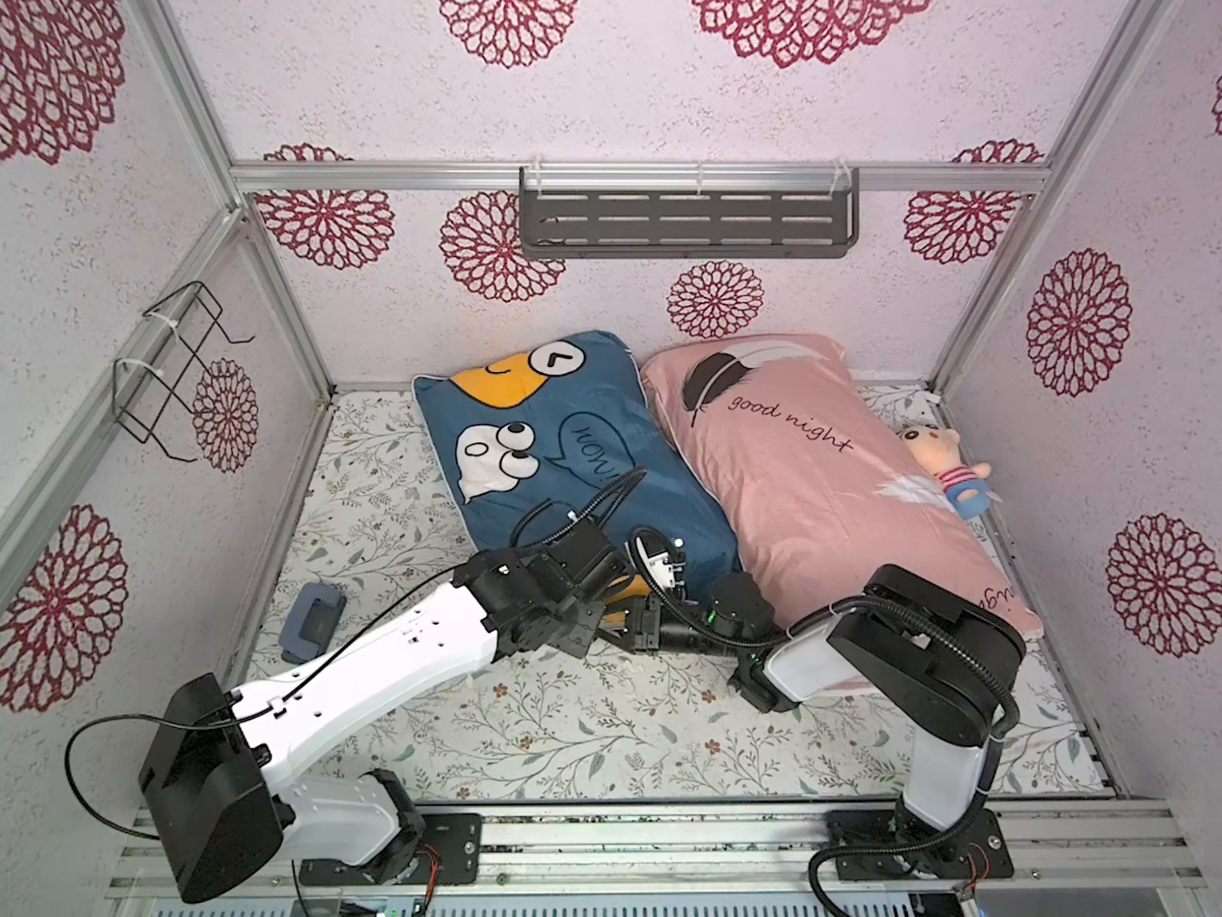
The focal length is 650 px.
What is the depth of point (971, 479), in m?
1.022
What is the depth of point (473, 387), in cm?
112.0
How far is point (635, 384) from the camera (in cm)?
118.7
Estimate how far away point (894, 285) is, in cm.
112.9
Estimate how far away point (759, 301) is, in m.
1.159
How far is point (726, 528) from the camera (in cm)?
96.1
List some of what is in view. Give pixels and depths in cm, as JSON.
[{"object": "pink good night pillow", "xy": [818, 491], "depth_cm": 91.2}, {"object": "blue cartoon pillow", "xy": [523, 444], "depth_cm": 106.7}, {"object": "small plush doll", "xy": [966, 490], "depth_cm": 98.1}]
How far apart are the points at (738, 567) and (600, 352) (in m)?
0.467
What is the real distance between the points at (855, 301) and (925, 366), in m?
0.223
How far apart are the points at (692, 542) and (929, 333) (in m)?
0.640
